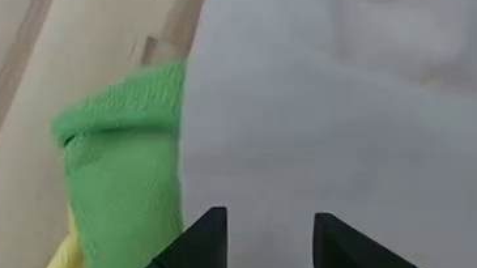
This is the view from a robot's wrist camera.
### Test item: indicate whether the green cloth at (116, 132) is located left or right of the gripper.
Left.

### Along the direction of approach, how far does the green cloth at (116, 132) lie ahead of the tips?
4.3 cm.

